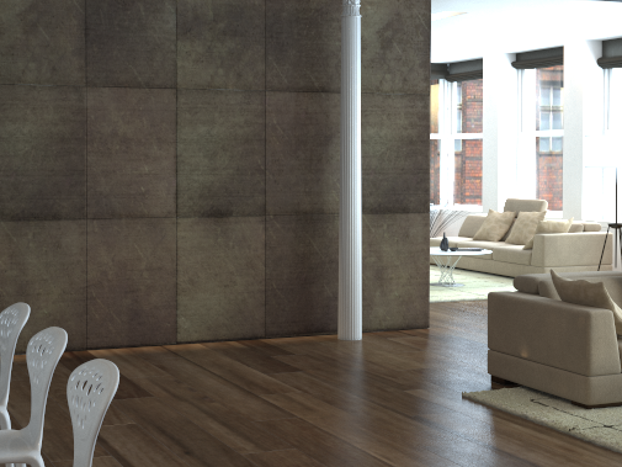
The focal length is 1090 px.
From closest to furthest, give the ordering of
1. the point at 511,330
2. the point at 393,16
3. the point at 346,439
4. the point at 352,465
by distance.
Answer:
the point at 352,465 < the point at 346,439 < the point at 511,330 < the point at 393,16

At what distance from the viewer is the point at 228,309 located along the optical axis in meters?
8.73

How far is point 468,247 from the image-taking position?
46.5 feet

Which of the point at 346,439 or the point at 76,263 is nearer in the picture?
the point at 346,439

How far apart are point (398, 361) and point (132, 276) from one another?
2121 millimetres

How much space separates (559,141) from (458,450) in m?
10.4

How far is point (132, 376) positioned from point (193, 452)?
1965mm

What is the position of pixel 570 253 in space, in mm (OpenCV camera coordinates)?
(3007, 222, 12983)

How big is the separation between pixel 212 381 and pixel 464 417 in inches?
68.8

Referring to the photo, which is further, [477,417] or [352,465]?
[477,417]

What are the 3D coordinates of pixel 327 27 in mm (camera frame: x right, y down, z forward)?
(130, -1690, 8950)

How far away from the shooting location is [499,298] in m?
7.16

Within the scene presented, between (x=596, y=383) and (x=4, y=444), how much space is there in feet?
12.3

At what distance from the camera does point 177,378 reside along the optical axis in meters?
7.24

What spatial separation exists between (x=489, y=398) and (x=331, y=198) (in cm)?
283

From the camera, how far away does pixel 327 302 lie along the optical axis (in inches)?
359

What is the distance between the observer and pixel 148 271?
8417 millimetres

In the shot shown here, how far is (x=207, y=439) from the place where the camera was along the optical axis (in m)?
5.70

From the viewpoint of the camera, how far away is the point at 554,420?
617 centimetres

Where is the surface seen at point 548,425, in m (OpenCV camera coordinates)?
(1.28, 1.04, 6.09)

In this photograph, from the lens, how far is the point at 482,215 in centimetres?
1524

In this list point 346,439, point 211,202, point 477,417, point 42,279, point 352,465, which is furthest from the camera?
point 211,202

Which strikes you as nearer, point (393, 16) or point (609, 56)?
point (393, 16)
